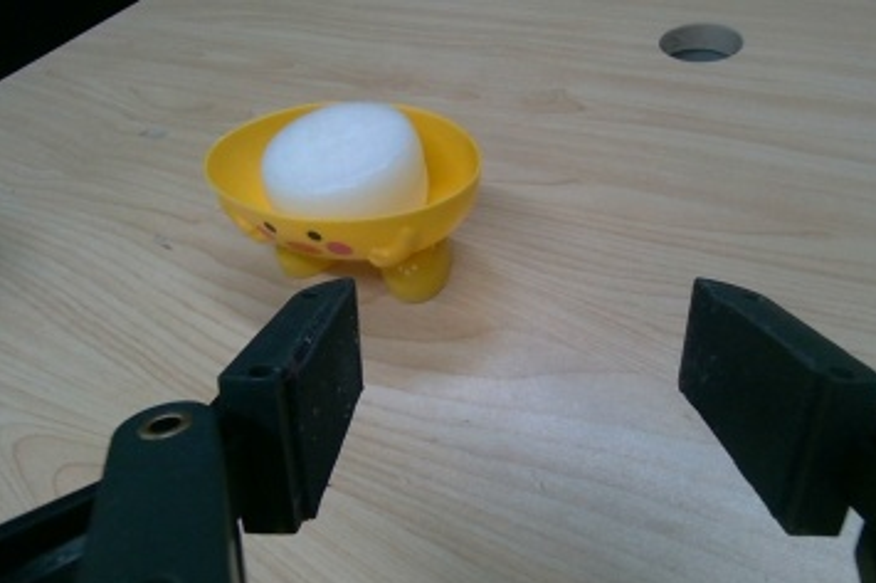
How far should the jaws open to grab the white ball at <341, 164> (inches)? around 2.5 in
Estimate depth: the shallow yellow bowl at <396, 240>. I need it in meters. around 0.199 m
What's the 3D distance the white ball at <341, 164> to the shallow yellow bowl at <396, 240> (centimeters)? around 3.6 cm
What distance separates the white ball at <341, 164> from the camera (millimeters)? around 201 mm
